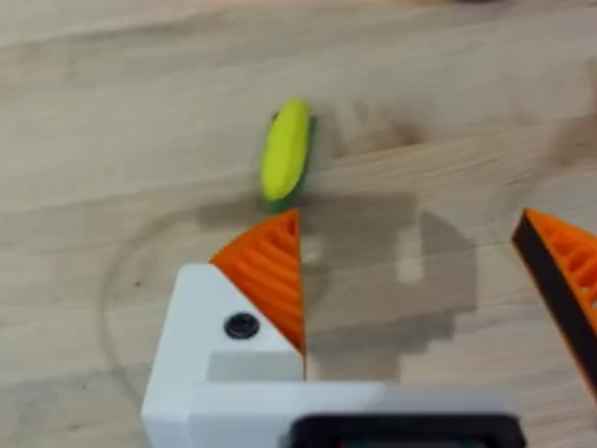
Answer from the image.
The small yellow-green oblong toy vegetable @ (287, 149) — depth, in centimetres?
34.7
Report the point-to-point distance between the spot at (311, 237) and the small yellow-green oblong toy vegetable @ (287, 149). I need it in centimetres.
7.4
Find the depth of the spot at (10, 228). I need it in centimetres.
37.2
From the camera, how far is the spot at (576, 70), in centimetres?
39.6
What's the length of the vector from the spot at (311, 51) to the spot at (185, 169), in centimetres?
15.0
